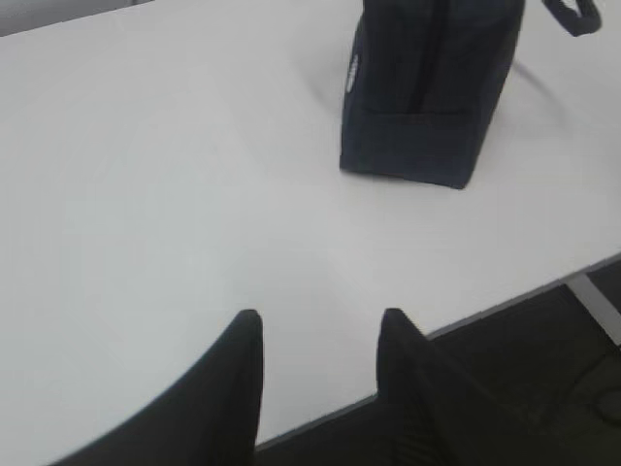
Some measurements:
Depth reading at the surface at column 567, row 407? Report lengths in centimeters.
103.1 centimetres

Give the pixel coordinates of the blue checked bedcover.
not in this picture

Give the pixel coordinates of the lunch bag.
column 427, row 92

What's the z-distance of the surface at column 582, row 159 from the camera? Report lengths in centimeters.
46.1 centimetres

